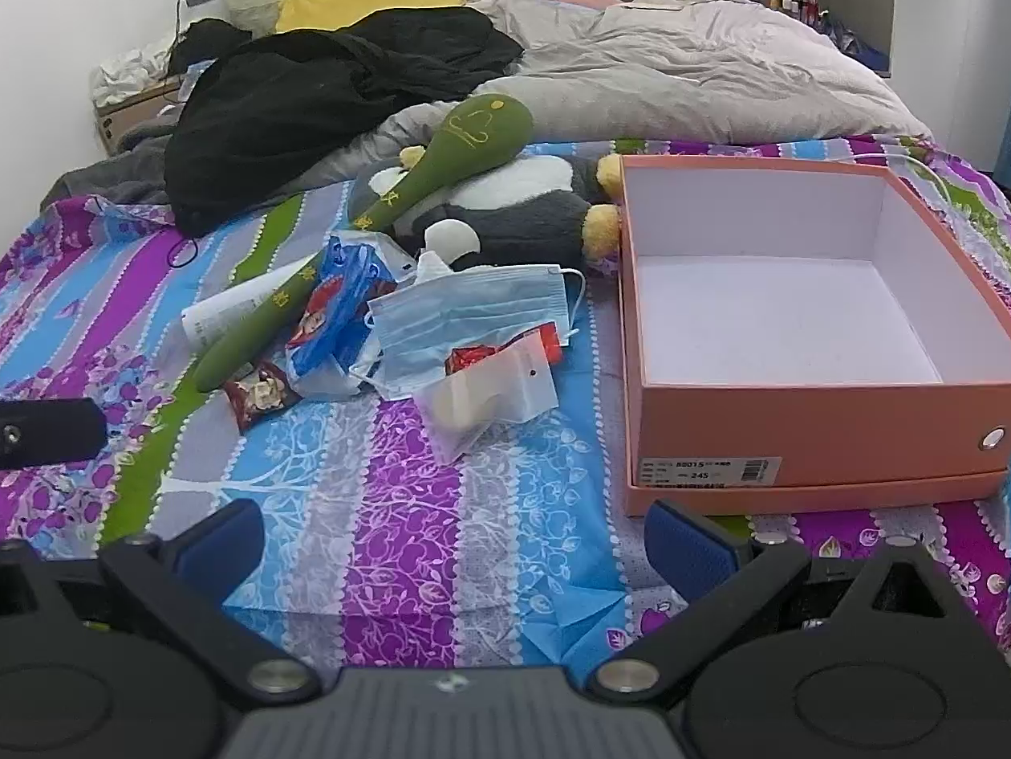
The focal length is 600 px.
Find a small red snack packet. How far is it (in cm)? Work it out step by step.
Position in the image: (265, 392)
Endpoints: (232, 407), (287, 378)
Apparent span = sqrt((287 - 232)^2 + (407 - 378)^2) = 62 px
Real span ≈ 5.7 cm
Depth = focal length * real span / apparent span = 600 * 5.7 / 62 = 55.2 cm
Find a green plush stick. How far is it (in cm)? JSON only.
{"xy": [483, 135], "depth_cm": 57.8}
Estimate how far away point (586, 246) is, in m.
0.534
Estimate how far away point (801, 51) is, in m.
1.005
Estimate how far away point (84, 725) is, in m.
0.042
